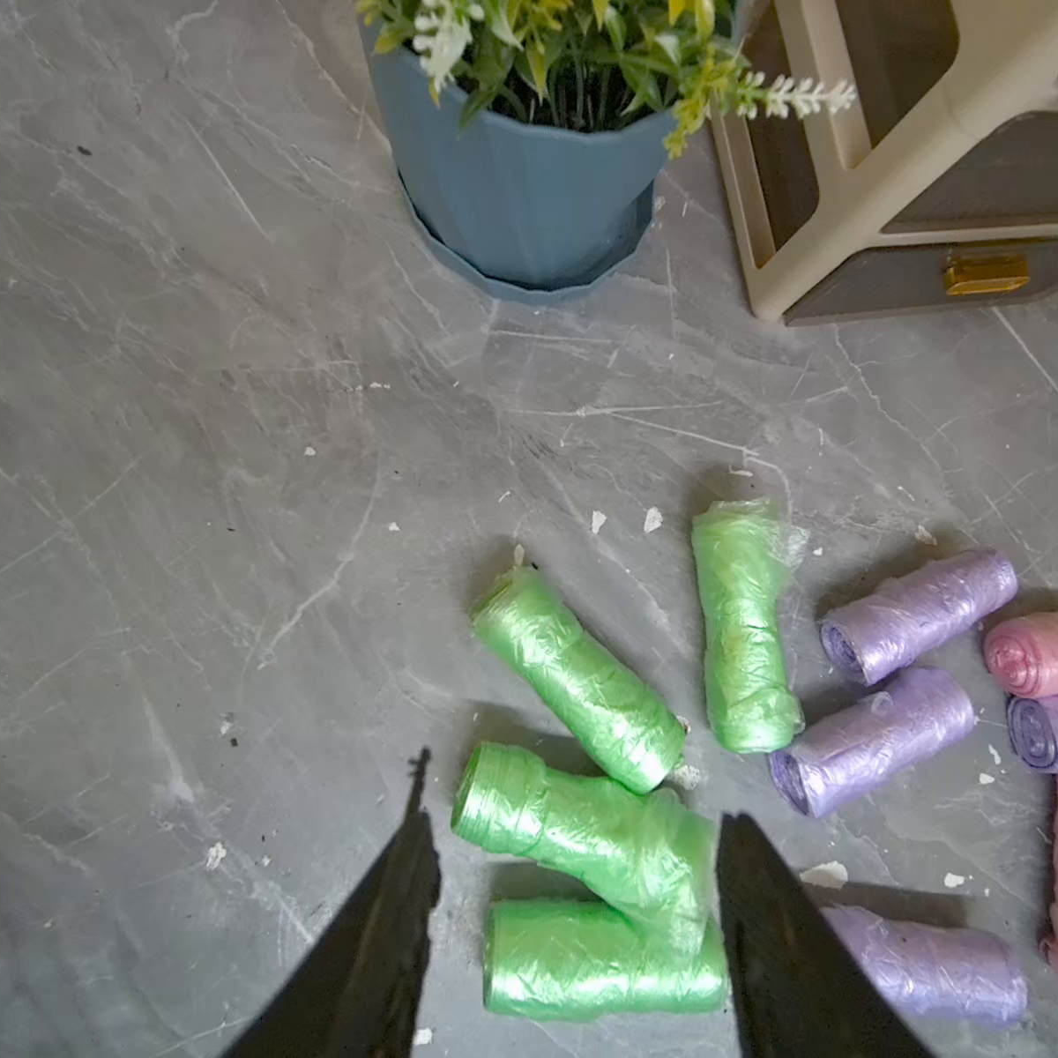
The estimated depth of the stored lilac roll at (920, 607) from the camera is 29.5 cm.
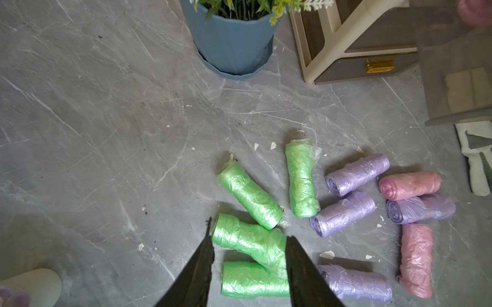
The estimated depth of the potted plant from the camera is 17.1 cm.
